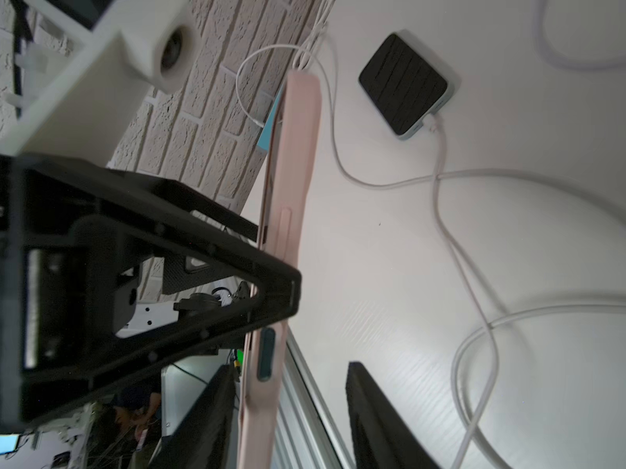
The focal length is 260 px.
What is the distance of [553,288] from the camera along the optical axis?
0.202m

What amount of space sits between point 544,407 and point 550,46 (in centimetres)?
26.4

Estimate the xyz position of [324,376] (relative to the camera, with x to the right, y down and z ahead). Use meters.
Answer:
(0.013, 0.174, 0.350)

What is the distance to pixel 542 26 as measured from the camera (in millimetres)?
242

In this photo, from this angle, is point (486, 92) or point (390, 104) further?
point (390, 104)

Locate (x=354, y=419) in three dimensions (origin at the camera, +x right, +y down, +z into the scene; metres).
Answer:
(0.014, 0.058, 0.091)

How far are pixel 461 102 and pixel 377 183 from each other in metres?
0.116

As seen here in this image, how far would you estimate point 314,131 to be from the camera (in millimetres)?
91

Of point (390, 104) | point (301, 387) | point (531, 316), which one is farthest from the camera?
point (301, 387)

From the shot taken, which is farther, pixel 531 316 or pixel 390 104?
pixel 390 104

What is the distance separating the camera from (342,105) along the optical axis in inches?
17.22

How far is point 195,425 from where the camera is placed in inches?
2.46

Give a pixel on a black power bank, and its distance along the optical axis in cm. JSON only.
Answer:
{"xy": [405, 89], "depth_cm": 33.2}

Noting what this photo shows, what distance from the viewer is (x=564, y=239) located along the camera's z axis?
20.3 centimetres

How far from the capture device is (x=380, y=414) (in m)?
0.075

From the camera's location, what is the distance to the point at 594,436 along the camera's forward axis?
0.575ft

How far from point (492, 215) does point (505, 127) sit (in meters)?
0.077

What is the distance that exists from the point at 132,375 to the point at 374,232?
0.289 metres
